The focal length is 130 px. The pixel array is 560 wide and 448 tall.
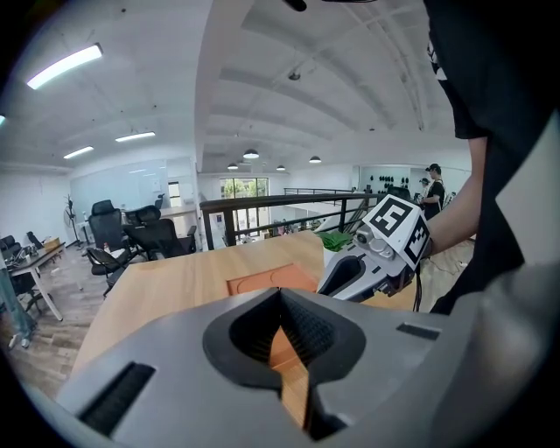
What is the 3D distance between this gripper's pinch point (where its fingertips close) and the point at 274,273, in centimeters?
32.6

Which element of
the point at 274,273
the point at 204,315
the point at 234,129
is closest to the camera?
the point at 204,315

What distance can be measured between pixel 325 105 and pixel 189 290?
5.20m

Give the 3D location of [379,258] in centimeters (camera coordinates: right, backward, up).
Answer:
(14.3, -16.2, -5.0)

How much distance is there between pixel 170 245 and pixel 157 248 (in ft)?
0.51

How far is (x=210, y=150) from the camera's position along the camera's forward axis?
215.31 inches

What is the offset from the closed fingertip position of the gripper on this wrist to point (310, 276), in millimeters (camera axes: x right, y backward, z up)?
(85, -284, -113)

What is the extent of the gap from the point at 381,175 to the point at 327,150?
296.6 centimetres

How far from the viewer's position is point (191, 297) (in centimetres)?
36.3

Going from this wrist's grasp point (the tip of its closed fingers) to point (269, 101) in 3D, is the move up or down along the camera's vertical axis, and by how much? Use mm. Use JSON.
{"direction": "up", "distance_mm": 3718}

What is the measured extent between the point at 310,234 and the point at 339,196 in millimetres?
861

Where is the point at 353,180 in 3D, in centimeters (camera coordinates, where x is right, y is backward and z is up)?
(366.7, -602.4, 220.3)

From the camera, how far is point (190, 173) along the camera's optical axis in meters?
4.34

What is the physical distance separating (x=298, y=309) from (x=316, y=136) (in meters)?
6.78

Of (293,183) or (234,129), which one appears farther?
(293,183)

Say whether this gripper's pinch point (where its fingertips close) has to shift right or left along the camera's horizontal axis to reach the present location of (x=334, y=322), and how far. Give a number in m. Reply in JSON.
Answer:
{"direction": "right", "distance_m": 0.018}

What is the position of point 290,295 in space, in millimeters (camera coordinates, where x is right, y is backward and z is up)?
(8, -92, -54)

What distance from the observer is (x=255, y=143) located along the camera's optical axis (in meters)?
5.59

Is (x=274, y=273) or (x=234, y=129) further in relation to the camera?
(x=234, y=129)

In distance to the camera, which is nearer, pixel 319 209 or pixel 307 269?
pixel 307 269

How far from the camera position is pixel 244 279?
0.38m

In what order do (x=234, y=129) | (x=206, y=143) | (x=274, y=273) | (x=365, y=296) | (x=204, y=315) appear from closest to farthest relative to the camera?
(x=204, y=315)
(x=365, y=296)
(x=274, y=273)
(x=234, y=129)
(x=206, y=143)

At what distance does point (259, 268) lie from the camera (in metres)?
0.56

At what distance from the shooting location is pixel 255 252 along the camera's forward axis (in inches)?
27.56

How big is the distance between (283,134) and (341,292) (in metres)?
6.33

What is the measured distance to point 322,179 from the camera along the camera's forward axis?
642.6cm

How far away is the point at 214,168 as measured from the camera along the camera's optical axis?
19.968 feet
